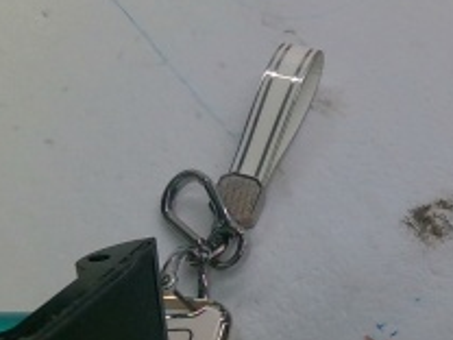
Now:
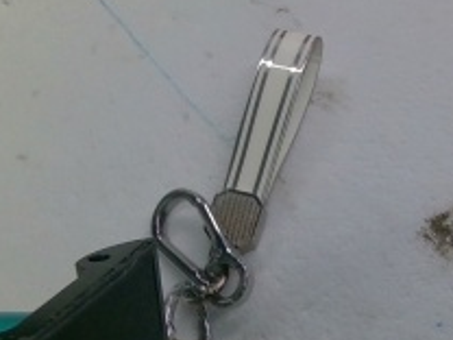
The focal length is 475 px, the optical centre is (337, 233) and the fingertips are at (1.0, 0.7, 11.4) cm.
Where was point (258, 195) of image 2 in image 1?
[258, 178]
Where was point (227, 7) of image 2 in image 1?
[240, 27]
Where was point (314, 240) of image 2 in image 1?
[307, 222]
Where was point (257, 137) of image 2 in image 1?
[260, 132]
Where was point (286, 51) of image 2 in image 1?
[289, 63]
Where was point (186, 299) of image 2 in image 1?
[188, 262]
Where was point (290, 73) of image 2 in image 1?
[292, 81]
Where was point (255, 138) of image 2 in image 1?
[258, 133]
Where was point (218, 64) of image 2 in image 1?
[230, 73]
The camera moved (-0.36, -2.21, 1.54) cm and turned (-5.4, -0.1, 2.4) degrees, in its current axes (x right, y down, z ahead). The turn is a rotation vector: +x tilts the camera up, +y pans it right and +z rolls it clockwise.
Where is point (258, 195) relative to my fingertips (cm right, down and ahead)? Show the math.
In image 1: (258, 178)
Lens distortion: small
With the camera's turn undone = (258, 178) rotated by (5.4, 0.1, -2.4) degrees = (254, 135)
Parallax in y = 135 − 195 = -60 px
Pixels from centre = 135 − 233 = -98 px
Depth = (focal length × move down − pixels from centre × move ahead) / parallax = (475 × (-2.21) − (-98) × 1.54) / (-60) = (-1049.75 − (-150.92)) / (-60) = -898.83 / (-60) = 15.0 cm
Right of the camera = (x − centre x) × depth / focal length = (258 − 337) × 15.0 / 475 = -2.5 cm
Down from the camera = (y − centre y) × depth / focal length = (195 − 233) × 15.0 / 475 = -1.2 cm
Offset = (right, down, depth) − fingertips = (-2.5, -1.2, 15.0) − (1.0, 0.7, 11.4) = (-3.5, -1.9, 3.6) cm
Would closing now pinch that exact spot? no
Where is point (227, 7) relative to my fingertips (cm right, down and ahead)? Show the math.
In image 1: (240, 27)
Lens distortion: small
With the camera's turn undone = (240, 27) rotated by (5.4, 0.1, -2.4) degrees = (226, -24)
Parallax in y = -24 − 7 = -31 px
Pixels from centre = -24 − 233 = -257 px
Depth = (focal length × move down − pixels from centre × move ahead) / parallax = (475 × (-2.21) − (-257) × 1.54) / (-31) = (-1049.75 − (-395.78)) / (-31) = -653.97 / (-31) = 21.1 cm
Right of the camera = (x − centre x) × depth / focal length = (227 − 337) × 21.1 / 475 = -4.9 cm
Down from the camera = (y − centre y) × depth / focal length = (7 − 233) × 21.1 / 475 = -10.0 cm
Offset = (right, down, depth) − fingertips = (-4.9, -10.0, 21.1) − (1.0, 0.7, 11.4) = (-5.9, -10.7, 9.7) cm
Would closing now pinch that exact spot? no
